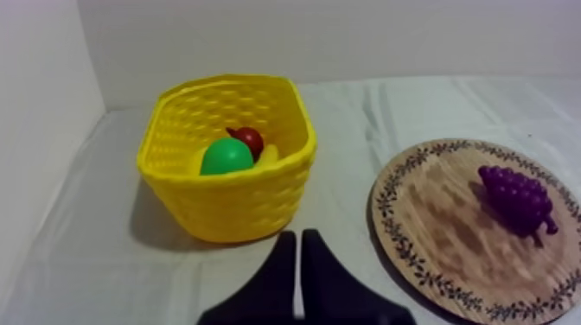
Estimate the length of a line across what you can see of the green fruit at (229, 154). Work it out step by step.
Actual size ≈ 6.3 cm
Edges: (203, 158), (250, 152)
Size in pixels = √((250 - 203)² + (158 - 152)²) = 47 px
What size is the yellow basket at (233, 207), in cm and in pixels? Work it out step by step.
Actual size ≈ 18.7 cm
Edges: (137, 159), (313, 159)
Size in pixels = 313 - 137 = 176 px
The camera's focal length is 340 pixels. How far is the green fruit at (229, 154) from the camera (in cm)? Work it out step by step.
Distance from the camera = focal length · actual size / size in pixels = 340 · 6.3 / 47 = 45.6 cm
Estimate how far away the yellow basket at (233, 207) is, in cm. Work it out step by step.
Distance from the camera = focal length · actual size / size in pixels = 340 · 18.7 / 176 = 36.1 cm
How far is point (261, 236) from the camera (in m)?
0.381
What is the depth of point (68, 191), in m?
0.481
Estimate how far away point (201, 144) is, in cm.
51.7
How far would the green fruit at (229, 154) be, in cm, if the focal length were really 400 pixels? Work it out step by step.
Distance from the camera = focal length · actual size / size in pixels = 400 · 6.3 / 47 = 53.6 cm
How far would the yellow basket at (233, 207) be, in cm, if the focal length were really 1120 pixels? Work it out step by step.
Distance from the camera = focal length · actual size / size in pixels = 1120 · 18.7 / 176 = 119.0 cm
